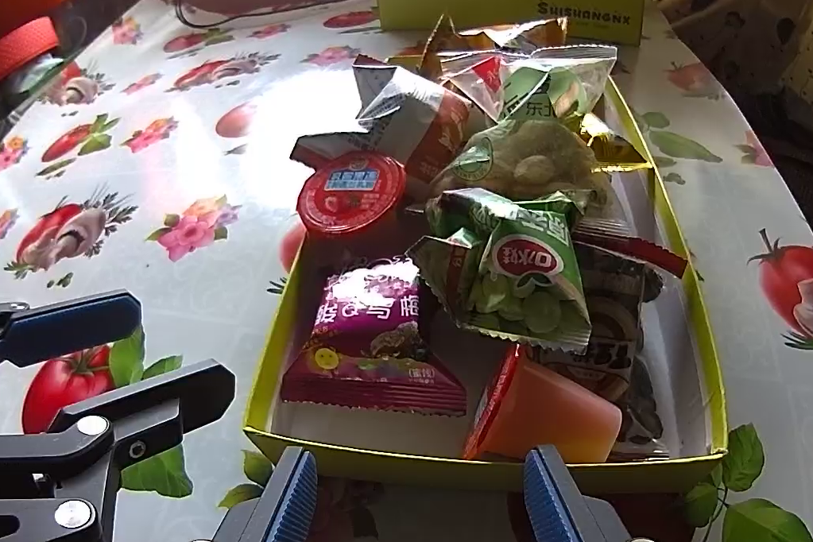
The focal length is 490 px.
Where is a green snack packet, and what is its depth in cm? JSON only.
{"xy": [498, 260], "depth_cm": 13.8}
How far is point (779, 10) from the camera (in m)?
0.457
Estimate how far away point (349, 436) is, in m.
0.166
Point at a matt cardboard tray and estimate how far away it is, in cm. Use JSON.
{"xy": [688, 414], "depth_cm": 15.4}
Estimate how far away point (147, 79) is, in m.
0.463
